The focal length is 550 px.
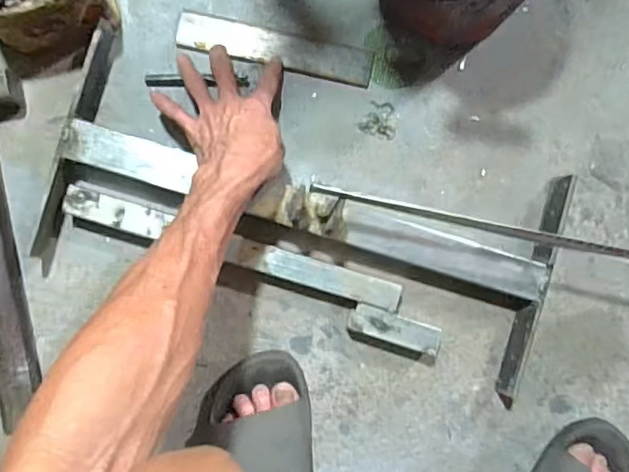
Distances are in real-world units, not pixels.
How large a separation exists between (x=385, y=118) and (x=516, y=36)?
0.581 feet

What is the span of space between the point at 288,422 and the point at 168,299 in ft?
0.79

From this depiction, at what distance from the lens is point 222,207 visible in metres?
0.42

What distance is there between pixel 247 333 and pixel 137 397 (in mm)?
261

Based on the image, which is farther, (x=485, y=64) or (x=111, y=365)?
(x=485, y=64)

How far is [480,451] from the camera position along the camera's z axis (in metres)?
0.60

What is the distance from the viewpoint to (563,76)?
625 mm

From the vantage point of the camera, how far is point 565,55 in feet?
2.04

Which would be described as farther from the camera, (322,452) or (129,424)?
(322,452)

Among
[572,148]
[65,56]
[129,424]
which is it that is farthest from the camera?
[572,148]

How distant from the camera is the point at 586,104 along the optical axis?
0.63 meters

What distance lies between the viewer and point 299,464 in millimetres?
543

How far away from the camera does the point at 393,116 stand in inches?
23.48

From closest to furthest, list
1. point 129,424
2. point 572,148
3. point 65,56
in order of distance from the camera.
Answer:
point 129,424 < point 65,56 < point 572,148

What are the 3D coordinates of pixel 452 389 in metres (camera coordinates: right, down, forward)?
(0.152, 0.168, 0.601)

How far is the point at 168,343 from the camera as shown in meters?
0.35

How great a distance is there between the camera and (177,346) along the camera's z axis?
0.36 meters

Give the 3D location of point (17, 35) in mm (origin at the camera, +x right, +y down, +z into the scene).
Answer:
(-293, -198, 541)

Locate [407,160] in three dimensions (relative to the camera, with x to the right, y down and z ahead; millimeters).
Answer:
(102, -83, 601)

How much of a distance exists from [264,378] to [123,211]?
222 mm

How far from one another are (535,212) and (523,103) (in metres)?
0.12

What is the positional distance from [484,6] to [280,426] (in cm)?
44.6
